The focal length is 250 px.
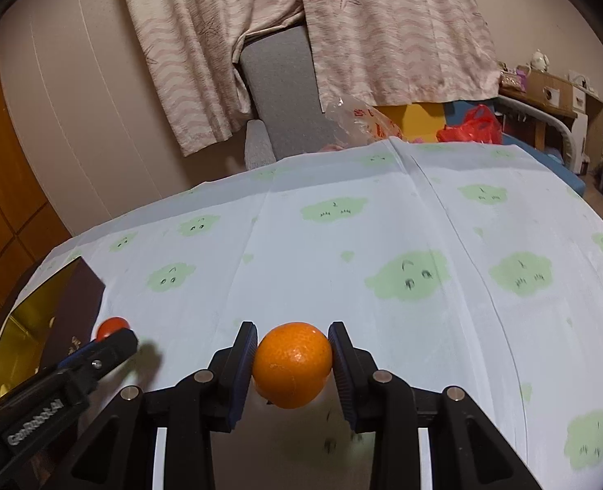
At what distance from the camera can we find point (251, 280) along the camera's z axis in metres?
0.215

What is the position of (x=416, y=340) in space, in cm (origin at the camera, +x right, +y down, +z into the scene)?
(7.3, 5.9, 13.8)

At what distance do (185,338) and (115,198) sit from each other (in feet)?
4.708

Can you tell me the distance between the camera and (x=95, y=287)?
241 millimetres

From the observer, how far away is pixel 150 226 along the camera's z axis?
364 mm

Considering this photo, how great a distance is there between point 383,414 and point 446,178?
0.294m

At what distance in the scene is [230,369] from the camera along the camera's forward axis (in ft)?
0.257

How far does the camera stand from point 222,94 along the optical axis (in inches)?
32.88

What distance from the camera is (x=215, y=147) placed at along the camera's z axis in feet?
3.704

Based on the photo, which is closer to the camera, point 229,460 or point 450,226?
point 229,460

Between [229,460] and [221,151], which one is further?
[221,151]

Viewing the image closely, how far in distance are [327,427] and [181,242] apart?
273 mm

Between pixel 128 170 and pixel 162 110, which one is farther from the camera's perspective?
pixel 128 170

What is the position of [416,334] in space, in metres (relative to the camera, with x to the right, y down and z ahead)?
(0.074, 0.056, 0.142)

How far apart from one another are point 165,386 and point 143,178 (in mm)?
1329

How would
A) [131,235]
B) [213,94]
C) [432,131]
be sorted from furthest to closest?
[432,131] → [213,94] → [131,235]

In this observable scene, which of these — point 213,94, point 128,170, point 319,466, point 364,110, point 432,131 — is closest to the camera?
point 319,466

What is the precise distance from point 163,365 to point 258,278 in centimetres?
11.1

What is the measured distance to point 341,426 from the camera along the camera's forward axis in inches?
4.28

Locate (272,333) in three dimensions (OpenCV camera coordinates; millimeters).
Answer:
(-12, 38, 104)

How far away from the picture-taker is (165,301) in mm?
220

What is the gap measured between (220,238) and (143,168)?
1.185 meters

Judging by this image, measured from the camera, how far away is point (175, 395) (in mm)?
60
